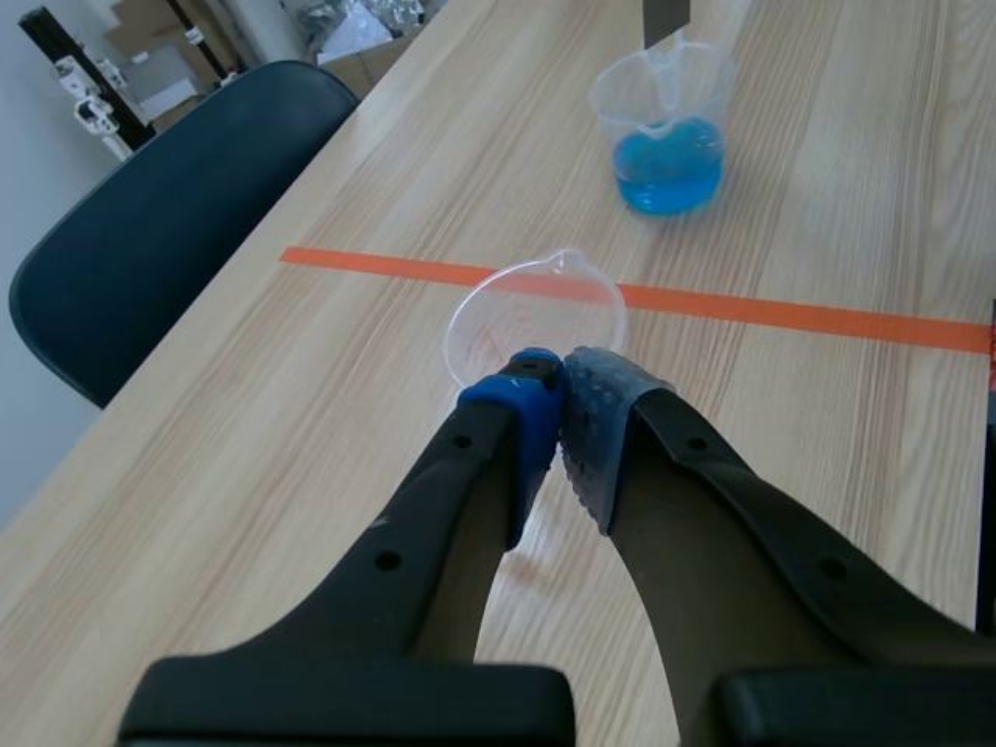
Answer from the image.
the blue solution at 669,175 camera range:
413 mm.
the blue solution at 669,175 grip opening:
72 mm.
